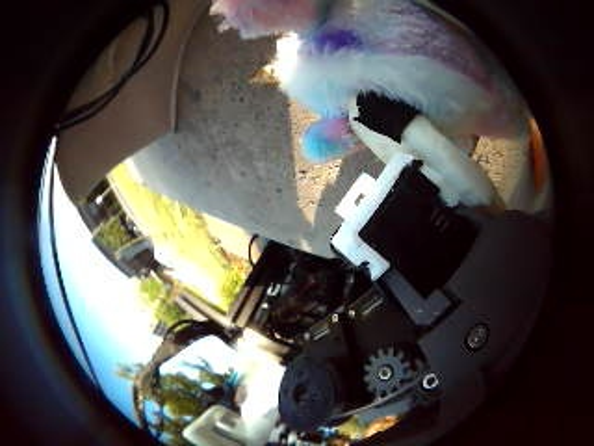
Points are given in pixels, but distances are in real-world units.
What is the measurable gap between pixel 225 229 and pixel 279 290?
124.0cm

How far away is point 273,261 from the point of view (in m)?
0.32

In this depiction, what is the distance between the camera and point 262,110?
9.6 centimetres

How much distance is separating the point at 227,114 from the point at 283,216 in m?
0.13

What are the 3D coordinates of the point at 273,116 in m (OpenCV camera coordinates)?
(-0.018, -0.083, 0.097)

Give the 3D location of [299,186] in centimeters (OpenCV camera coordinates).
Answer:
(0.4, -3.3, 14.0)

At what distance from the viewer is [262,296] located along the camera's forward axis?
0.27 metres

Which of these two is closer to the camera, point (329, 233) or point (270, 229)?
point (329, 233)

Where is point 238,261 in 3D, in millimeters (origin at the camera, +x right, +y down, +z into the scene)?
(-908, 657, 2080)

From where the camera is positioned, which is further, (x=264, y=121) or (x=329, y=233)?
(x=329, y=233)

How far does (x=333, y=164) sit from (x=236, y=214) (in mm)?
174

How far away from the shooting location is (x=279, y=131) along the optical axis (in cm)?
10.5

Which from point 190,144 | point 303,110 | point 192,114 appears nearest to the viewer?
point 303,110

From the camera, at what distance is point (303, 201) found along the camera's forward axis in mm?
153

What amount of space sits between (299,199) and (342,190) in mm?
48

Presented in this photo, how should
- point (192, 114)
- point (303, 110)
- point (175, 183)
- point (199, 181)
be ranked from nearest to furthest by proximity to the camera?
1. point (303, 110)
2. point (192, 114)
3. point (199, 181)
4. point (175, 183)

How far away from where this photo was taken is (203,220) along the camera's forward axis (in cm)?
153.4

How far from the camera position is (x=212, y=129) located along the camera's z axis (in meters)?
0.12

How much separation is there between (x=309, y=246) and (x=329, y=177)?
0.12m

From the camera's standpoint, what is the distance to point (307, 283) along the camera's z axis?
15.88 inches

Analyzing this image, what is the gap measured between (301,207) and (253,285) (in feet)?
0.69

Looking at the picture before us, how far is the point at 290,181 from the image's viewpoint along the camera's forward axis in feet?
0.46

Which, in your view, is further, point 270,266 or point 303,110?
point 270,266
